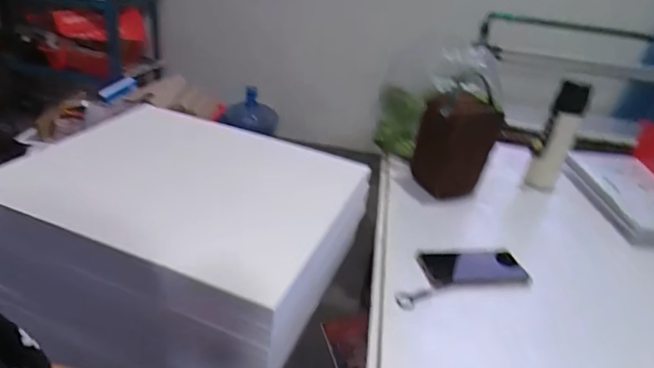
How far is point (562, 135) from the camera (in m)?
0.978
